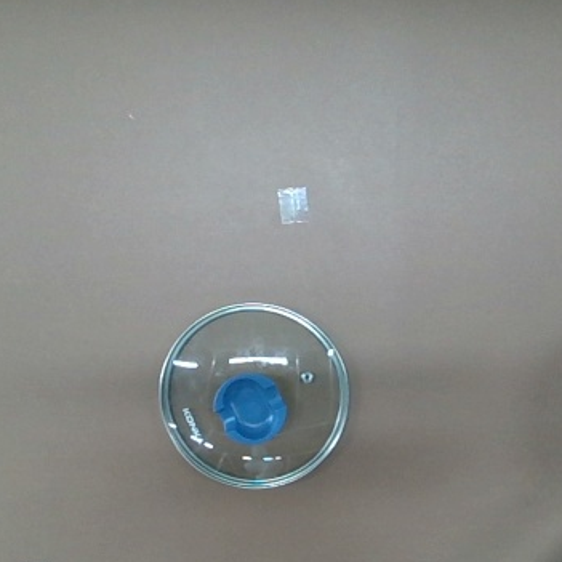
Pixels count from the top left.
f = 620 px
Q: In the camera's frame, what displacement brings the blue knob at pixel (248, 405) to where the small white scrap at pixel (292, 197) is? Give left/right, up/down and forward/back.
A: 3.7 cm right, 17.9 cm up, 2.3 cm forward
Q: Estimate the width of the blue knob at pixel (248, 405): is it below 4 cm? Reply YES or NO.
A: NO
